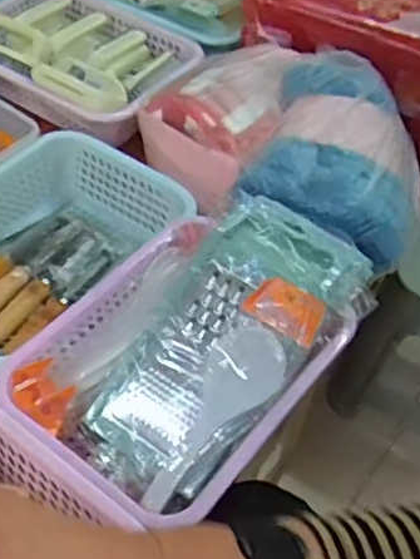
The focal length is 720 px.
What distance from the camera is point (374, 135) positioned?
0.806 m

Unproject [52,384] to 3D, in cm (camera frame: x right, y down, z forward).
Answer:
(-14.5, 9.6, 65.6)

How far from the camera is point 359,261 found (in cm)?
68.4

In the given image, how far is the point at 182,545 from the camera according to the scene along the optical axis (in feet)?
0.897

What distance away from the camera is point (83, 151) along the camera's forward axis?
33.39 inches

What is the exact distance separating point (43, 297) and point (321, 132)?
13.74 inches

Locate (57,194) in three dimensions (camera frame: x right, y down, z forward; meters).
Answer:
(-0.182, -0.100, 0.859)

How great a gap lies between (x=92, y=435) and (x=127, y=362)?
7.3 cm

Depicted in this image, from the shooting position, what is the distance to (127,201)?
0.838 meters

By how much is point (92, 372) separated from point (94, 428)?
0.052 meters

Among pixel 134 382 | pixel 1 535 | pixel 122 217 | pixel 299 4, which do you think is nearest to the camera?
pixel 1 535

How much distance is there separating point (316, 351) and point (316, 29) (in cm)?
49.4

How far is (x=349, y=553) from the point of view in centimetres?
29.3

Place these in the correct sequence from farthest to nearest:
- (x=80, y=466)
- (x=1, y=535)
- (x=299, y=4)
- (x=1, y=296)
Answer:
1. (x=299, y=4)
2. (x=1, y=296)
3. (x=80, y=466)
4. (x=1, y=535)

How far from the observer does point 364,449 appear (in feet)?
3.920

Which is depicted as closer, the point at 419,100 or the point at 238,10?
the point at 419,100

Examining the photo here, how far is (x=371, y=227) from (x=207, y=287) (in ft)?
0.691

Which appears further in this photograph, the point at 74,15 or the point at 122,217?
the point at 74,15

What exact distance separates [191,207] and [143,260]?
0.100 metres

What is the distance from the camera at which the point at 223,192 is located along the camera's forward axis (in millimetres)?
801

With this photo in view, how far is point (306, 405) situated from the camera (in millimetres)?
1210

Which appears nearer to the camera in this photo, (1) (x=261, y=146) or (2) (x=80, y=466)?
(2) (x=80, y=466)

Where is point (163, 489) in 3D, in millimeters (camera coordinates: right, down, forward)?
(-39, 178, 604)
